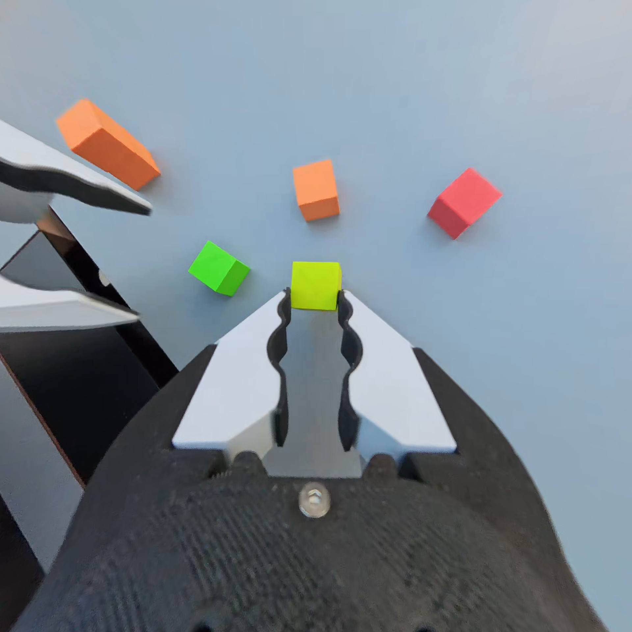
Question: Work out how far the spot at pixel (317,597) is from the camera's viewpoint. In cm, please.
Answer: The spot at pixel (317,597) sits 3.9 centimeters from the camera.

Question: Could you figure out which of the spot at pixel (219,583) and the spot at pixel (204,147) is farther away?
Answer: Between the spot at pixel (219,583) and the spot at pixel (204,147), the greater distance from the camera belongs to the spot at pixel (204,147).

Question: Tell me the distance from the viewpoint to the spot at pixel (329,155). In cm, please.
Answer: The distance between the lens and the spot at pixel (329,155) is 19.5 centimeters.

Question: I'm wondering how far the spot at pixel (435,406) is from the spot at pixel (204,147). In cm, please.
Answer: The real-world distance between the spot at pixel (204,147) and the spot at pixel (435,406) is approximately 24.4 centimeters.

Question: how far is it the spot at pixel (317,597) to the spot at pixel (219,583)
In cm, please.
Answer: As the crow flies, the spot at pixel (317,597) to the spot at pixel (219,583) is 1.5 centimeters.

Question: How far is the spot at pixel (66,181) from where the picture was taken? In cm, please.
Answer: Looking through the camera, the spot at pixel (66,181) is about 12.1 centimeters away.

Question: For this image, determine the depth of the spot at pixel (435,406). In cm, please.
Answer: The distance from the camera to the spot at pixel (435,406) is 7.2 centimeters.

Question: Tell me the distance between the camera and the spot at pixel (24,152). In cm, please.
Answer: The spot at pixel (24,152) has a depth from the camera of 11.1 centimeters.

